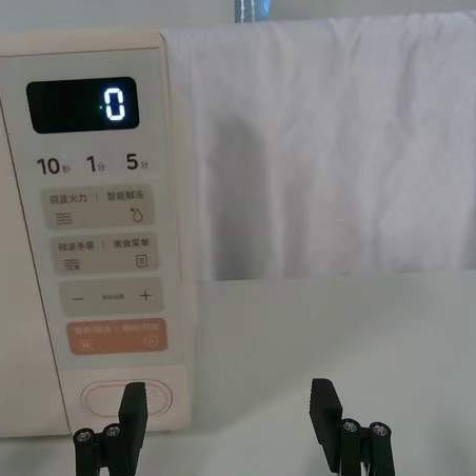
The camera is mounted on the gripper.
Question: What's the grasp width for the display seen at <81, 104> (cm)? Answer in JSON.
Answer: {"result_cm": 2.4}

